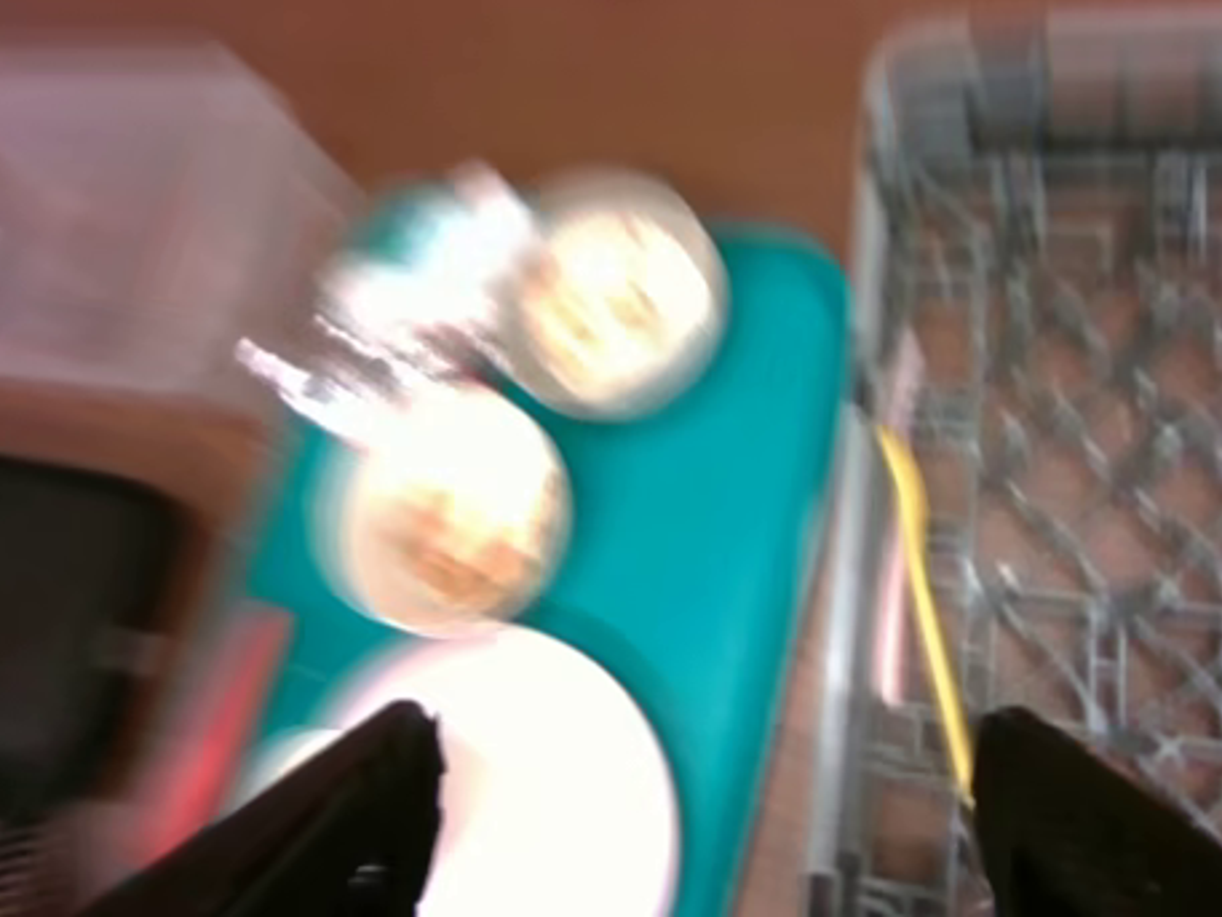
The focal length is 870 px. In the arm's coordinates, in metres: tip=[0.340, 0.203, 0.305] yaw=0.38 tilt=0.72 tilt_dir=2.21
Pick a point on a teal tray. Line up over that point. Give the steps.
Teal tray: at (677, 586)
Spot straight below the gripper: (842, 694)
Error right in the image ≈ -0.085 m
Error up in the image ≈ 0.046 m
Image right, in the arm's axes = (cos(yaw), sin(yaw)) = (cos(0.38), sin(0.38)) = (0.929, 0.371)
Image up, in the arm's axes = (-sin(yaw), cos(yaw)) = (-0.371, 0.929)
Move = error right · image right + error up · image up = -0.085 · (0.929, 0.371) + 0.046 · (-0.371, 0.929) = (-0.096, 0.011) m
New position = tip + move = (0.340, 0.203) + (-0.096, 0.011) = (0.244, 0.214) m
Distance to move = √((-0.096)² + 0.011²) = 0.097 m
Lined up already (within 0.02 m)? 0.097 ≥ 0.02, so no
